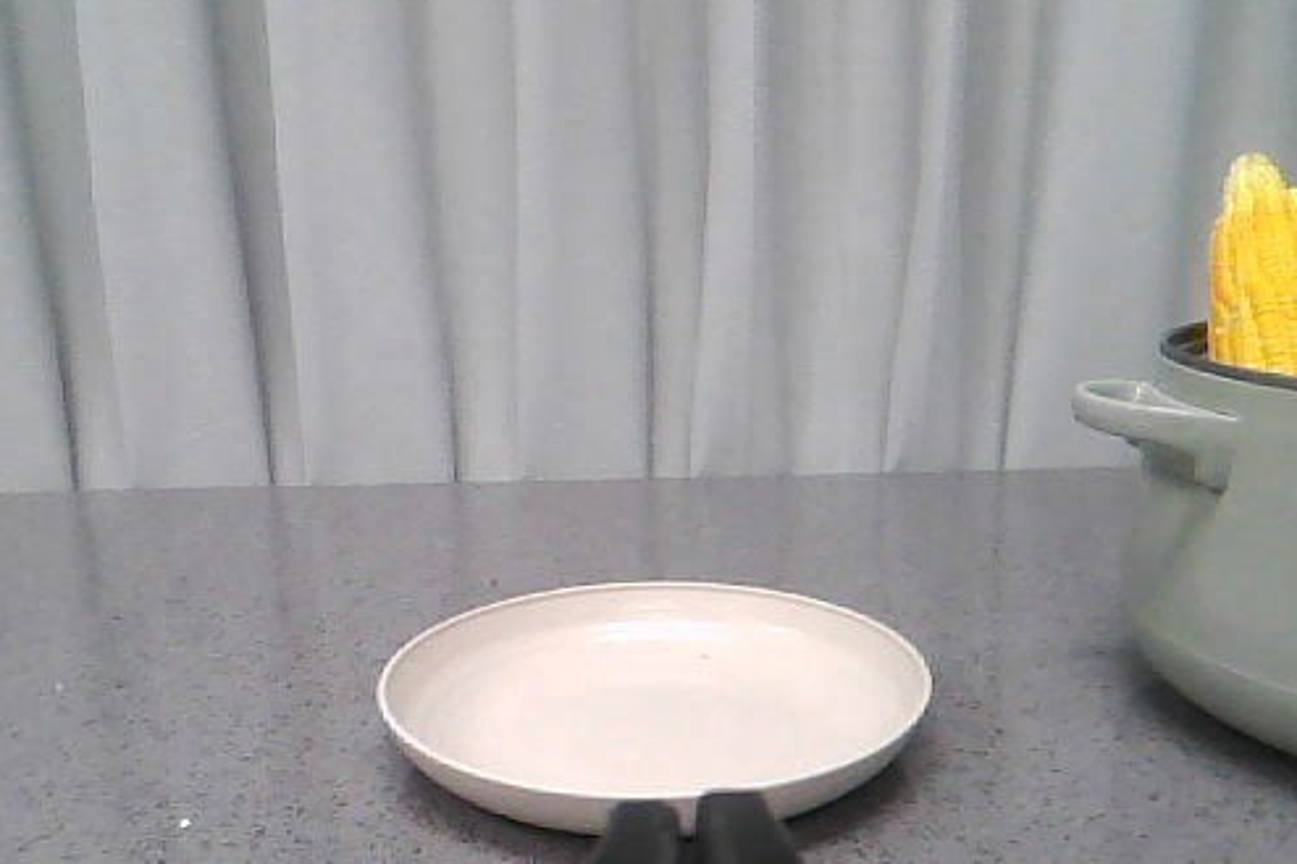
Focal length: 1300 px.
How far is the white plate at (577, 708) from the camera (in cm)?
44.0
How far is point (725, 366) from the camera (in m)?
0.848
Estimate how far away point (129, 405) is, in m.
0.828
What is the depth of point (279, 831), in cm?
41.3
